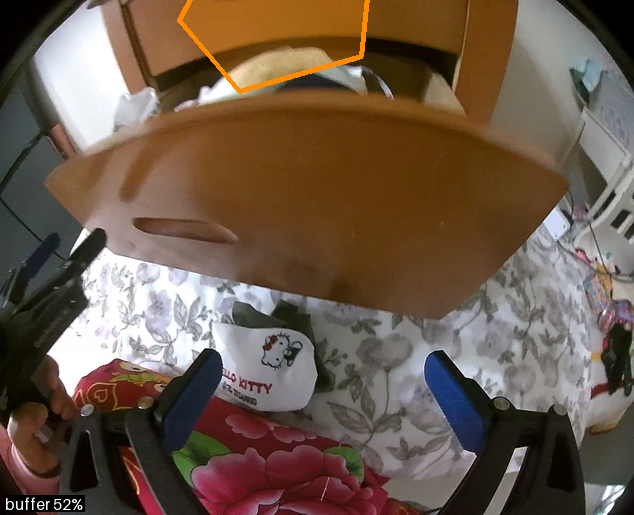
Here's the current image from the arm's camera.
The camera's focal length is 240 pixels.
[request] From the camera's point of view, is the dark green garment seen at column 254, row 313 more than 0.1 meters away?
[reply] yep
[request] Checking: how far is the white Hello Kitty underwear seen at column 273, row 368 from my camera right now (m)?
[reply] 0.211 meters
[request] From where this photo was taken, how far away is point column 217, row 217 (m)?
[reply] 0.118 meters
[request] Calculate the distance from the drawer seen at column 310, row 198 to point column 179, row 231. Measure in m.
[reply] 0.102 meters
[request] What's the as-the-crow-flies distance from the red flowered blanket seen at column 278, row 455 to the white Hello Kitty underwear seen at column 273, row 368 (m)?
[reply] 0.087 meters
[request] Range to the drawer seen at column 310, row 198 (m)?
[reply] 0.093 meters
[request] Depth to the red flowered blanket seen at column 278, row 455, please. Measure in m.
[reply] 0.136 meters
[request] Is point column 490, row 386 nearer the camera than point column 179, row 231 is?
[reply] nope
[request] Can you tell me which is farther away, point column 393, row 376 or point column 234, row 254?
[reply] point column 393, row 376
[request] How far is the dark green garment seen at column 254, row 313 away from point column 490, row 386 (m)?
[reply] 0.315 meters
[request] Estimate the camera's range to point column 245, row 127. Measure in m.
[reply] 0.067 meters
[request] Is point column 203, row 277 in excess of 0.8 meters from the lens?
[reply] nope
